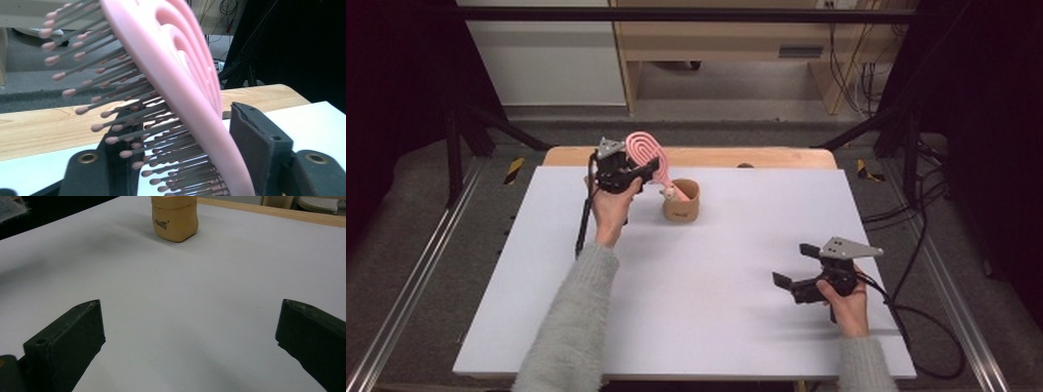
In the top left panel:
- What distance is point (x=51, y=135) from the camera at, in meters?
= 0.275
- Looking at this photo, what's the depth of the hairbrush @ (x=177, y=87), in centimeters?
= 5.9
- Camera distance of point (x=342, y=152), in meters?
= 0.364
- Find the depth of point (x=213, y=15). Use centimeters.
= 151.0
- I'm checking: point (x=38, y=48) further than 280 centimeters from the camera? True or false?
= False.
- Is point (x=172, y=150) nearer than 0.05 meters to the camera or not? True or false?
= False.
